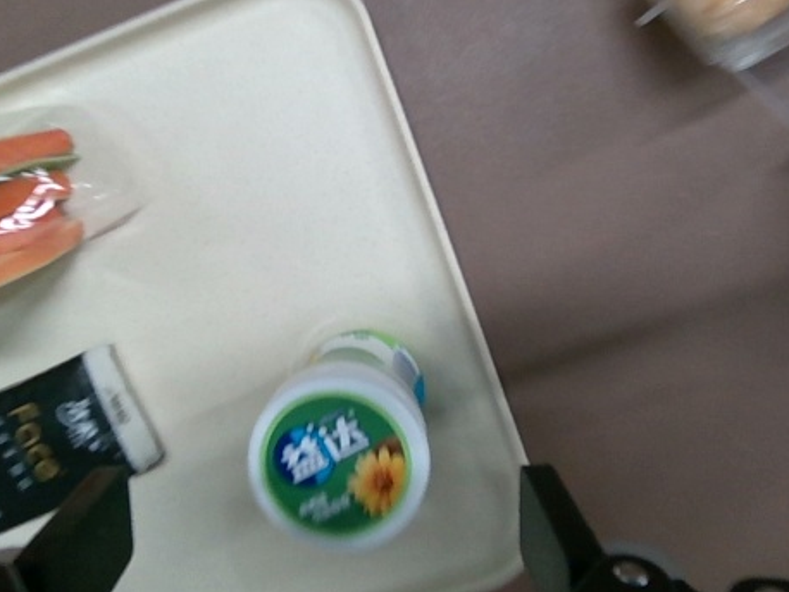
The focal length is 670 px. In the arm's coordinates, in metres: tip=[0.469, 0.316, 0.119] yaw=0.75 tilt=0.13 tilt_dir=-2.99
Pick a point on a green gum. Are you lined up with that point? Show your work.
Green gum: at (340, 451)
Spot straight below the gripper: (348, 435)
Offset right in the image ≈ -0.003 m
Offset up in the image ≈ -0.004 m
Image right, in the arm's axes = (cos(yaw), sin(yaw)) = (cos(0.75), sin(0.75)) = (0.732, 0.682)
Image up, in the arm's axes = (-sin(yaw), cos(yaw)) = (-0.682, 0.732)
Move = offset right · image right + offset up · image up = -0.003 · (0.732, 0.682) + (-0.004) · (-0.682, 0.732) = (0.001, -0.005) m
New position = tip + move = (0.469, 0.316) + (0.001, -0.005) = (0.470, 0.311) m
Distance to move = √(0.001² + (-0.005)²) = 0.005 m
Lined up (within 0.02 m)? 0.005 < 0.02, so yes
